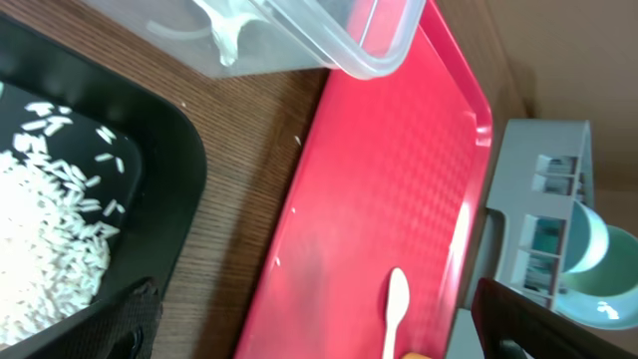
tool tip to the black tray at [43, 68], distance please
4.3 in.

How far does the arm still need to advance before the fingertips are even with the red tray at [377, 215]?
6.3 in.

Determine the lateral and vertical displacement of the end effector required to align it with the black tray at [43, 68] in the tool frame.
Left by 3.4 in / up by 2.3 in.

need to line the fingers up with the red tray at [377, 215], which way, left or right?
Right.

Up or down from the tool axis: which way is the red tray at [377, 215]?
Down.

